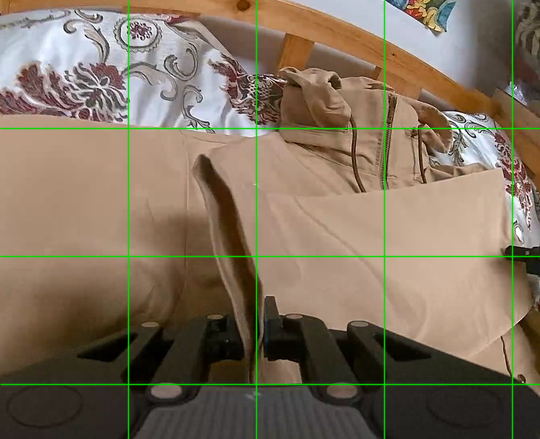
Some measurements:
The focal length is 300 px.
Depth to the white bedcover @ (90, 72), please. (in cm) 22.7
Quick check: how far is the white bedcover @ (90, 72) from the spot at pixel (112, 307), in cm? 23.2
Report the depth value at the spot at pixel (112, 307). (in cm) 12.8
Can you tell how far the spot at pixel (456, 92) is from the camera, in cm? 53.2
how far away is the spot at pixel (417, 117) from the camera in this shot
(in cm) 36.9
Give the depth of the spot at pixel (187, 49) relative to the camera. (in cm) 33.5
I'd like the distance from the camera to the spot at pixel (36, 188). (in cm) 13.7
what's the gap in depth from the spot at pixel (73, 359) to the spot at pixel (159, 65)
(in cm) 23.5
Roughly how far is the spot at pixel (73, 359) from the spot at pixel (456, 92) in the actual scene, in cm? 73.9
